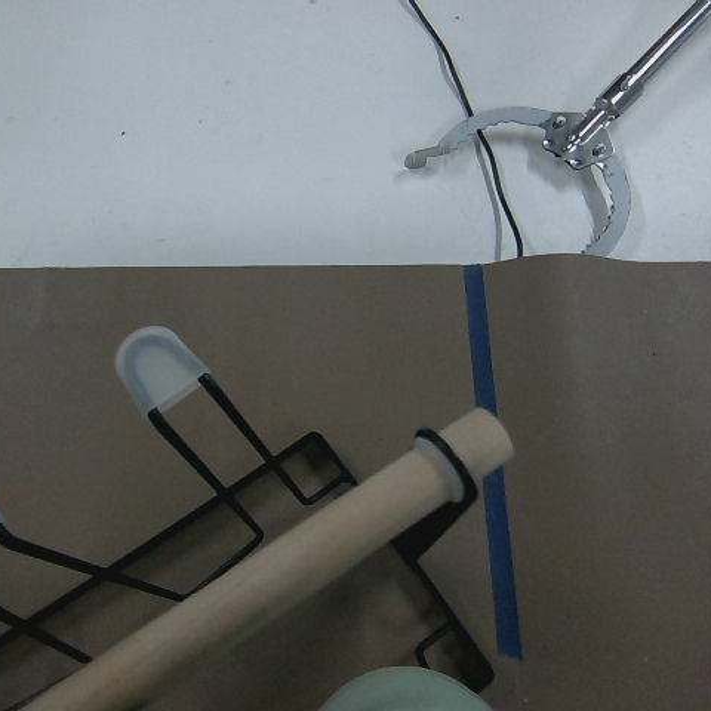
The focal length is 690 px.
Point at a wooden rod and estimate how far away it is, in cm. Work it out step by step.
Pixel: (288, 579)
Edge pixels: (252, 554), (288, 609)
Size in pixels = sqrt((288 - 252)^2 + (609 - 554)^2) = 66 px
True size: about 1.4 cm
Depth = focal length * true size / size in pixels = 690 * 1.4 / 66 = 14.6 cm
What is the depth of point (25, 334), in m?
0.361
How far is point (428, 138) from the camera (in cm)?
53.3
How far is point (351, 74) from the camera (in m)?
0.557
